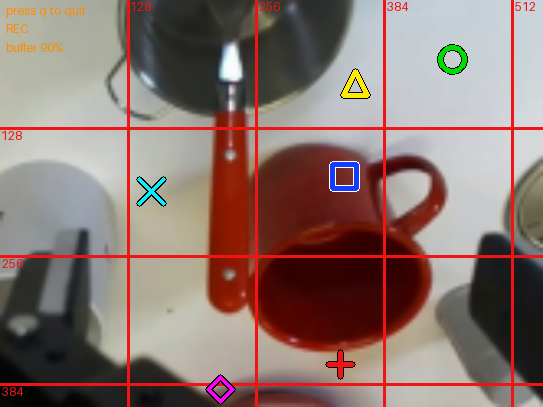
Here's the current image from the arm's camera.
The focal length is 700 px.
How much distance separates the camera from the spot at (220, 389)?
529 mm
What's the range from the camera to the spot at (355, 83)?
387 mm
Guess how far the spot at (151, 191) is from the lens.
413 mm
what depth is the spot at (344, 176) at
383 mm
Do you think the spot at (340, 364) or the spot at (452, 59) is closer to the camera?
the spot at (452, 59)
